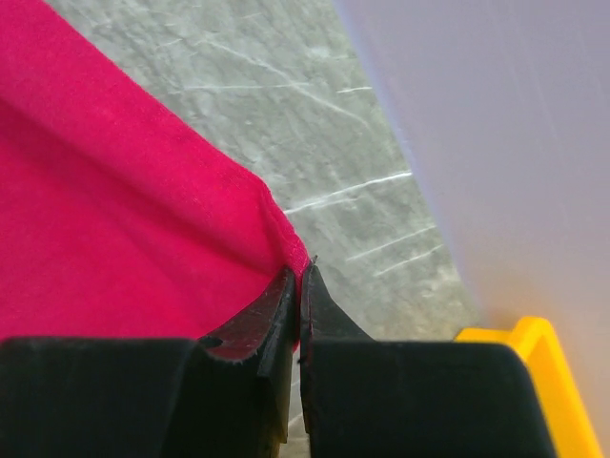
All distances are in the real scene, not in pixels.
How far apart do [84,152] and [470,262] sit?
0.271 m

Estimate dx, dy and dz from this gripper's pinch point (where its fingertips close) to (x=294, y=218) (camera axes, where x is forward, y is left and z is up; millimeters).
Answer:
(75, 5, 24)

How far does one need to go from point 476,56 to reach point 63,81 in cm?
20.7

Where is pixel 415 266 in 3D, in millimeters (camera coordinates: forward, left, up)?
(278, -76, -29)

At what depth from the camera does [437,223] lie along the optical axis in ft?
0.963

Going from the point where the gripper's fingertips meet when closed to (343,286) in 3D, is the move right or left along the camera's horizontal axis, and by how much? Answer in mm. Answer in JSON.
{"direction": "right", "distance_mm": 25}

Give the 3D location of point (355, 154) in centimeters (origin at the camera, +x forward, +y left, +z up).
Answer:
(25.3, -2.9, 4.9)

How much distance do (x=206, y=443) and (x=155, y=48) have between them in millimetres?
197

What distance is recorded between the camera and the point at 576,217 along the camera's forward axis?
221 millimetres

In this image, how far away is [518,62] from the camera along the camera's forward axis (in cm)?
19.9

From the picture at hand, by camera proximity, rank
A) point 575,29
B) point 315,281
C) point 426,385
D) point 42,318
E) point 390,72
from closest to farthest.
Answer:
point 426,385 → point 315,281 → point 42,318 → point 575,29 → point 390,72

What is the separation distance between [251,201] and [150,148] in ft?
0.159

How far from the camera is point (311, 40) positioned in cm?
24.1

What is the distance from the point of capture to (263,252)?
0.579 ft

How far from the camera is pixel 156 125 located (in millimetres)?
163

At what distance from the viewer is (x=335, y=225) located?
0.240 m

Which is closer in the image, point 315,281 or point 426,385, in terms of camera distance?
point 426,385

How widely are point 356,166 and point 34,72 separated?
0.581ft

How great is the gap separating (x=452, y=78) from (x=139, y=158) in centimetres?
18.6

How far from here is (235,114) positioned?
20.9 cm

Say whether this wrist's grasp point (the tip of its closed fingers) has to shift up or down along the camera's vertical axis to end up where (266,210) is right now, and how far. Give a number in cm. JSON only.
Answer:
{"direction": "up", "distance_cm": 2.6}

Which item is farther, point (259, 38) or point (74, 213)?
point (259, 38)

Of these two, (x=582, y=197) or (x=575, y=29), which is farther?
(x=582, y=197)

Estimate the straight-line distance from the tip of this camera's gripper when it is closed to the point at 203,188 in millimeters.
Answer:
58

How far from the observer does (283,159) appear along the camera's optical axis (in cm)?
22.3

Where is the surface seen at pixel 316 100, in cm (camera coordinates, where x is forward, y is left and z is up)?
(24.0, -0.3, 8.1)

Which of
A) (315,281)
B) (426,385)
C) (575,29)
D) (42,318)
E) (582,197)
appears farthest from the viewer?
(582,197)
